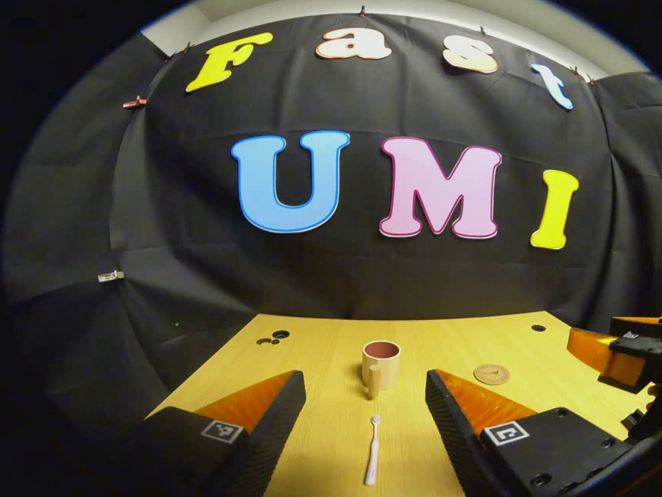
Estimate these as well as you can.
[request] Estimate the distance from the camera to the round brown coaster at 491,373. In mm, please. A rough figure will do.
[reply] 400
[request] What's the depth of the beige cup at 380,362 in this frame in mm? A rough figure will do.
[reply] 394
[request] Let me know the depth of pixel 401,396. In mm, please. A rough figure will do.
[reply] 389
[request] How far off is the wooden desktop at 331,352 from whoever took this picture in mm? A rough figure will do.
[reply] 577
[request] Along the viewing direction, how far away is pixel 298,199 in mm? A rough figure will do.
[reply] 650
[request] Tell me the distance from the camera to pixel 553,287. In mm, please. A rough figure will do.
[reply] 609
